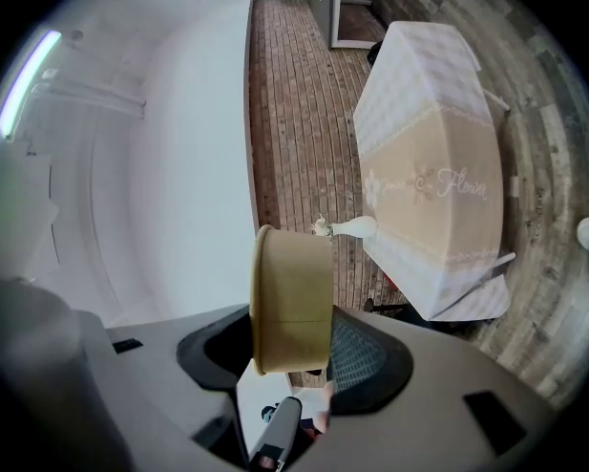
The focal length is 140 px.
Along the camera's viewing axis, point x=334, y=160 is 90 cm out.
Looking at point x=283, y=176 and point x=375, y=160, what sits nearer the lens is point x=375, y=160.
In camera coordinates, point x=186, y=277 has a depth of 116 cm.
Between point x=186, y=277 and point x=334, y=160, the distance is 160 cm.
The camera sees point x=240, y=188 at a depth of 90 cm.
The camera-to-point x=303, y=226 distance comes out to 103 cm.
